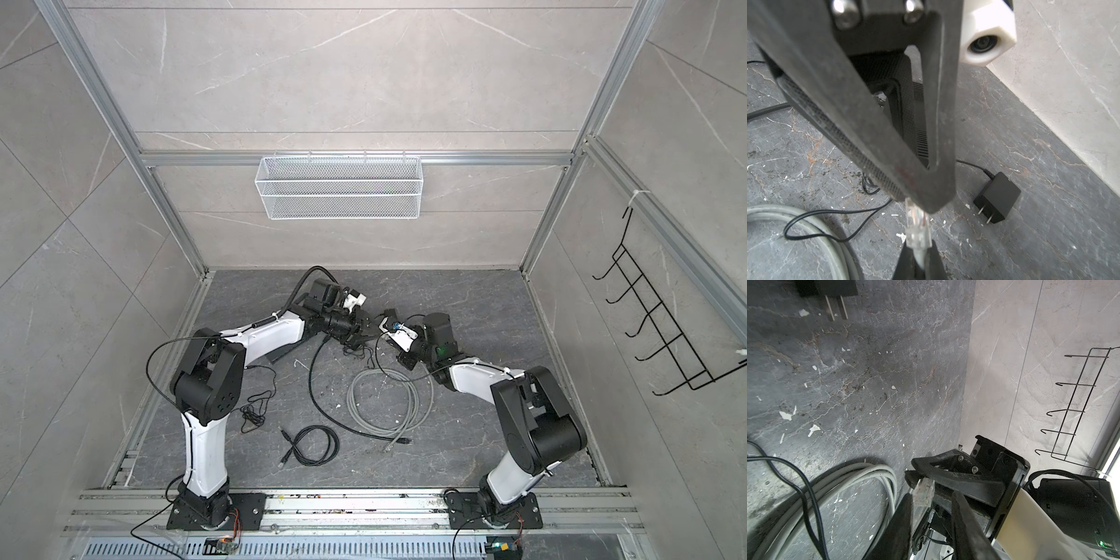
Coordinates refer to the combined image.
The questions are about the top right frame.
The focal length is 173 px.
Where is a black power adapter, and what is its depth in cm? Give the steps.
Pixel: (997, 198)
Endpoints: (984, 214), (1012, 182)
Span in pixels = √((1012 − 984)² + (214 − 182)²) = 43 px
Real span ≈ 5.4 cm
Depth = focal length × real span / span in pixels = 173 × 5.4 / 43 = 21.7 cm
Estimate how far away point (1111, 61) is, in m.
0.284
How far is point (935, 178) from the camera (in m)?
0.066
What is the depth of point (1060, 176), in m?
0.290
